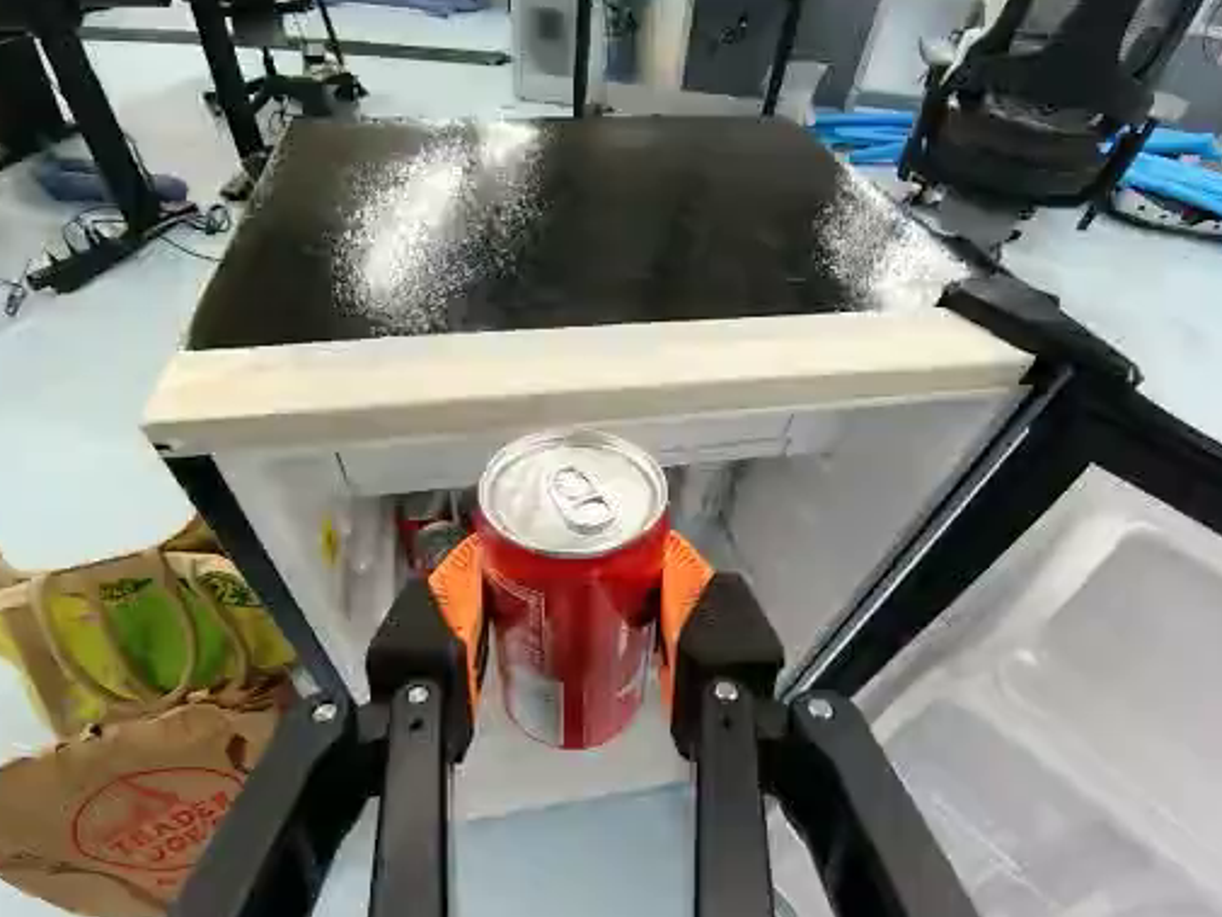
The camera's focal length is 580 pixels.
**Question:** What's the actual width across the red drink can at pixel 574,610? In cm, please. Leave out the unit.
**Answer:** 4.7

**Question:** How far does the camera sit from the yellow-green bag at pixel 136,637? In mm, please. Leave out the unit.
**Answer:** 836

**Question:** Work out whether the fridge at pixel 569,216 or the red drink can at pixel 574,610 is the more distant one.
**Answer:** fridge

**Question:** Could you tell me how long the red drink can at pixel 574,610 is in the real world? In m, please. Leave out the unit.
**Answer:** 0.109

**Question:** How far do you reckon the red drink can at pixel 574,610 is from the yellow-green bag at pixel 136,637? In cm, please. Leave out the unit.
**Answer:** 95.2

